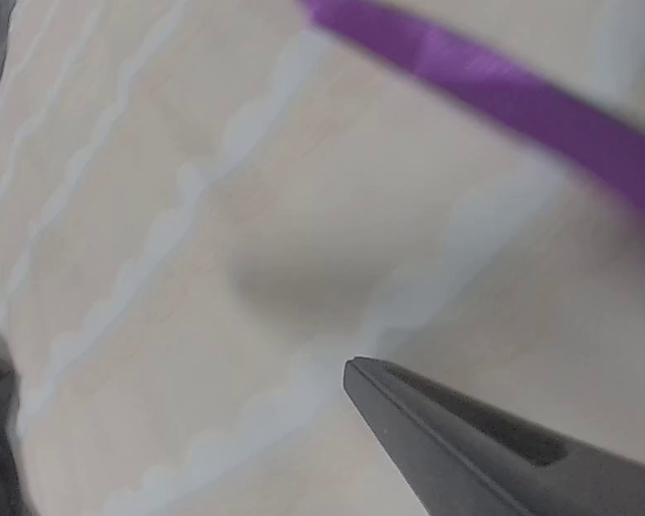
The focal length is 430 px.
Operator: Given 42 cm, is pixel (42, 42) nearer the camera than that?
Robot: yes
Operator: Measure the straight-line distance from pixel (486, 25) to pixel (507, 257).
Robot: 6 cm
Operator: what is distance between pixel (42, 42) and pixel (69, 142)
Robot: 11 cm
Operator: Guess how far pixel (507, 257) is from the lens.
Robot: 10 cm
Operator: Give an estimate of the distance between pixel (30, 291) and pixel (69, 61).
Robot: 14 cm
